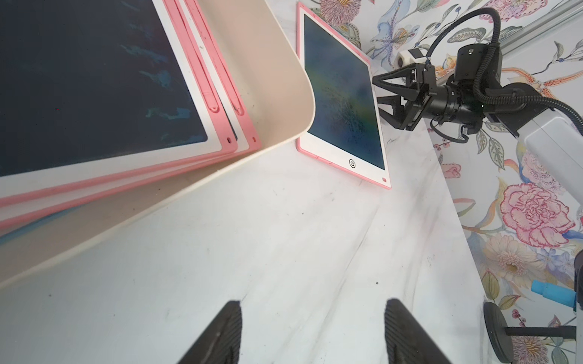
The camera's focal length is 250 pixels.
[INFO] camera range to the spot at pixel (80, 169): 14.4 cm.
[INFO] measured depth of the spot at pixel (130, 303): 16.2 cm.
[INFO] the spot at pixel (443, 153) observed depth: 76.6 cm.
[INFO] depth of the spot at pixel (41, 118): 14.1 cm.
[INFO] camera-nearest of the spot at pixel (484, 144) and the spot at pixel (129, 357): The spot at pixel (129, 357).
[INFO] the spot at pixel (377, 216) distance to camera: 37.4 cm.
